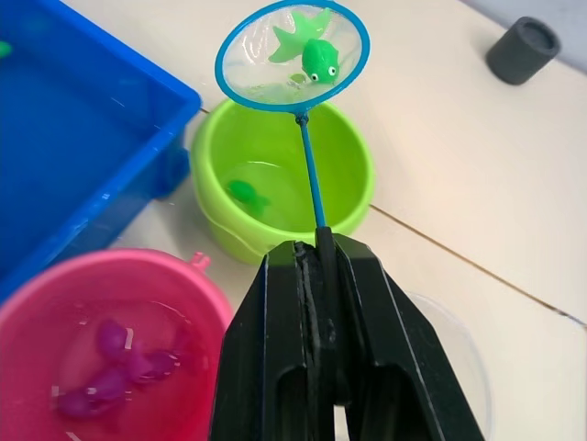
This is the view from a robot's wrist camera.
[INFO] distance between the spot at (92,344) and the green fish seen at (316,57): 198 mm.
